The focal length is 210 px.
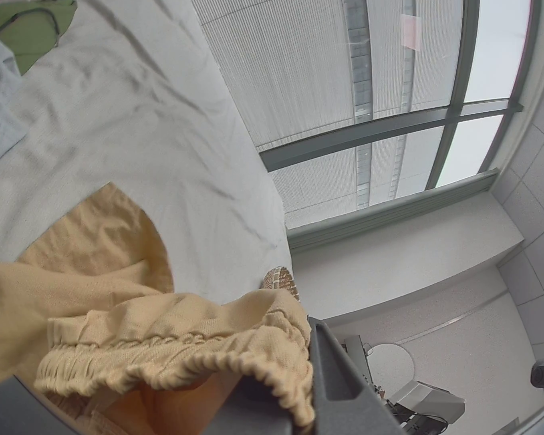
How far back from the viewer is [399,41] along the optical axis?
2.837 feet

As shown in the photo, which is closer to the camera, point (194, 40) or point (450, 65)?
point (194, 40)

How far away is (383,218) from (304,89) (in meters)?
1.474

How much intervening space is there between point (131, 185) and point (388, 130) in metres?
1.538

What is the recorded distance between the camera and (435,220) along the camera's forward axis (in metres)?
1.886

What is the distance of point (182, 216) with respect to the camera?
381 millimetres

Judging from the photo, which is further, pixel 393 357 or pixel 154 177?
pixel 393 357

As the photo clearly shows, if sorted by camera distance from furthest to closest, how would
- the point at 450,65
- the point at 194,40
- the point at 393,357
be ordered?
1. the point at 393,357
2. the point at 450,65
3. the point at 194,40

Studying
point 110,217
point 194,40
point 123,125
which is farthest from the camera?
point 194,40

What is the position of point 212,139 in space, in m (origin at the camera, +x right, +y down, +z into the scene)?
(-0.182, -0.230, 0.594)

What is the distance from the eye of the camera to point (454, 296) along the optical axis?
1.932m

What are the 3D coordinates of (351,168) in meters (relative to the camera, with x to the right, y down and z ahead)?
(0.642, -0.399, 1.574)

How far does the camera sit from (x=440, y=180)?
1.822 m

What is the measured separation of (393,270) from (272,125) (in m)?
1.723

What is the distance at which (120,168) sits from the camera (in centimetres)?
25.8

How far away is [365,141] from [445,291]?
2250 mm

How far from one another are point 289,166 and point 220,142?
90.0 cm

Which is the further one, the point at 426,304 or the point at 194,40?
the point at 426,304

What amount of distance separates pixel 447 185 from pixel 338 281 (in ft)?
5.171

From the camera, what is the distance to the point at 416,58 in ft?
3.068

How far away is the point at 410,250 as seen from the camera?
6.024 ft

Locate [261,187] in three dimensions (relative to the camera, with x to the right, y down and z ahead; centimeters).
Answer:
(-5.8, -15.8, 110.3)

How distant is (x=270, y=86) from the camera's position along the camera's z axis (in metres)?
1.101
